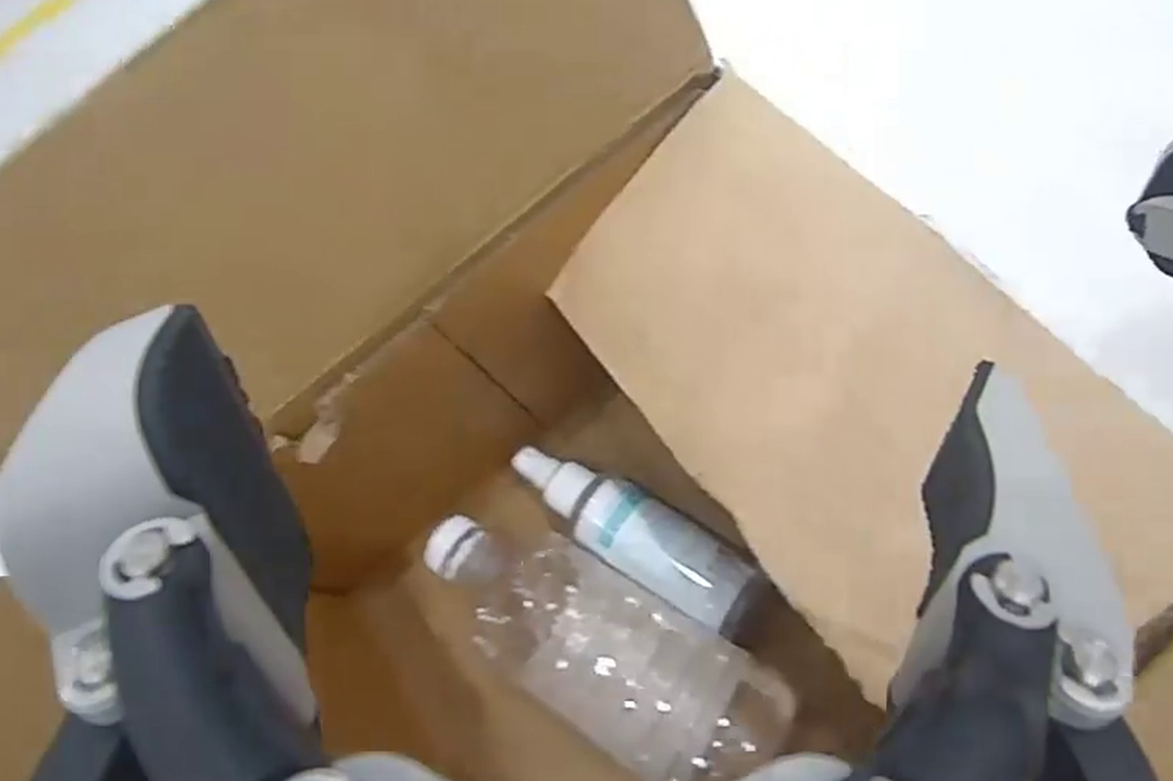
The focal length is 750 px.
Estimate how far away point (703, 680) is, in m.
0.32
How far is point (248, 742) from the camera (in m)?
0.07
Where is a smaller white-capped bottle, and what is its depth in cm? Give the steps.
Position in the image: (646, 539)
Edge pixels: (515, 455), (752, 610)
Size in the image = √((752 − 515)² + (610 − 455)²) = 283 px
Real size ≈ 14.0 cm
Depth = focal length × real size ÷ size in the image = 750 × 14.0 ÷ 283 = 37.1 cm
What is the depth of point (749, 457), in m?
0.27
